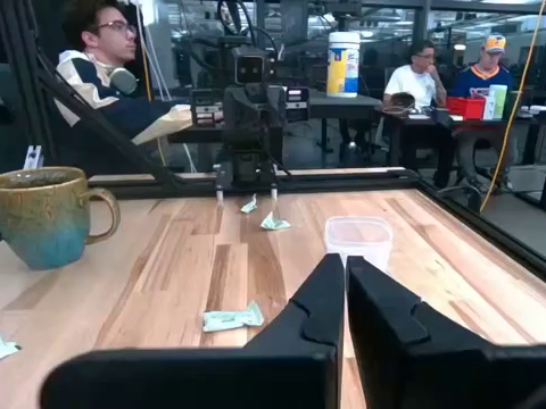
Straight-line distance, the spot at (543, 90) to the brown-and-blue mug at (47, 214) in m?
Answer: They're about 3.99 m apart.
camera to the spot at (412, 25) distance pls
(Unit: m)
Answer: I'd estimate 3.37 m.
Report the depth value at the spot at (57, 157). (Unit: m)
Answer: The depth is 0.71 m.
